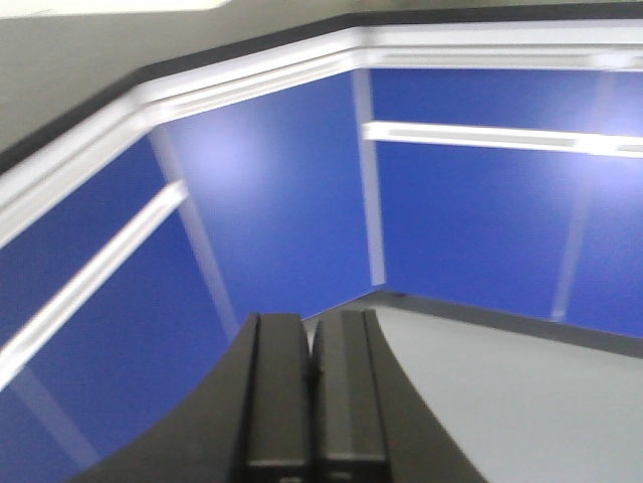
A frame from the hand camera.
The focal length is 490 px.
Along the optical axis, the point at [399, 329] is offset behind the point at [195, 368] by 0.294 metres.
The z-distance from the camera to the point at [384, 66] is 0.850 metres.
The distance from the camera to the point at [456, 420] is 1.095 metres.
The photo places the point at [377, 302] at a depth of 1.363 metres.
